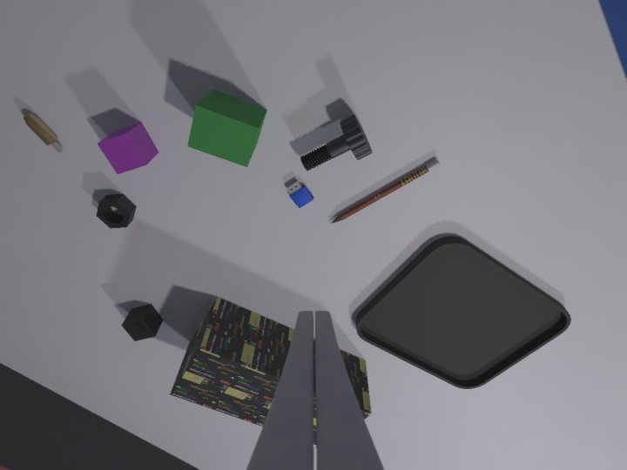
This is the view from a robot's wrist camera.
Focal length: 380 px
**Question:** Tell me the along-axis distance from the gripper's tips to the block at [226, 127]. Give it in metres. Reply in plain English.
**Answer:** 0.20 meters along the approach axis.

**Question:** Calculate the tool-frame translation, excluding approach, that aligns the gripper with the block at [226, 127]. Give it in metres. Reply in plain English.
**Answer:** Shift 0.07 meters to the left and 0.02 meters up.

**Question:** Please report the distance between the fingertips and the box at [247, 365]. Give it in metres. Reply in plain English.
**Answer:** It's 0.31 meters.

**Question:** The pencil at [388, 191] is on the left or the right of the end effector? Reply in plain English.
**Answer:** For the pencil at [388, 191], it's right.

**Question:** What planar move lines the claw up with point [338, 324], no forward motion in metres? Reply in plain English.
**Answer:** Just 0.03 meters to the right and 0.26 meters down.

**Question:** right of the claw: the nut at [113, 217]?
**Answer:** nope

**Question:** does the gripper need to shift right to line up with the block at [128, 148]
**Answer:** nope

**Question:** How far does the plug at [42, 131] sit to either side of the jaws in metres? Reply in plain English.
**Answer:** Roughly 0.26 meters to the left for the plug at [42, 131].

